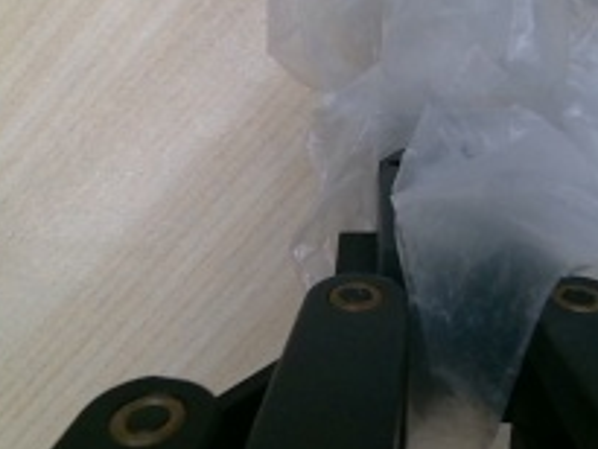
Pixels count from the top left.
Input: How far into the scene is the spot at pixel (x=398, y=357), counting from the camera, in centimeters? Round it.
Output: 7 cm
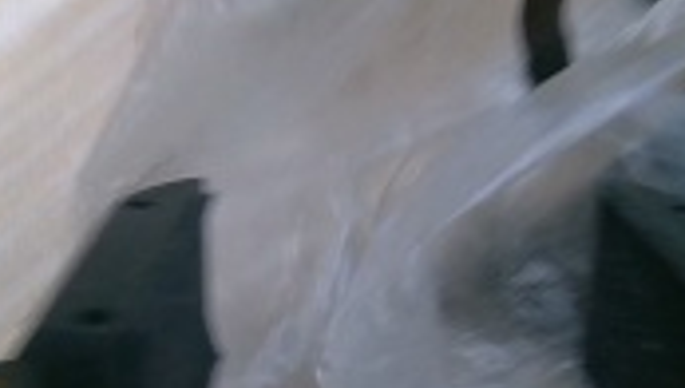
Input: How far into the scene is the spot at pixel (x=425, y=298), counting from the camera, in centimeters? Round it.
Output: 14 cm
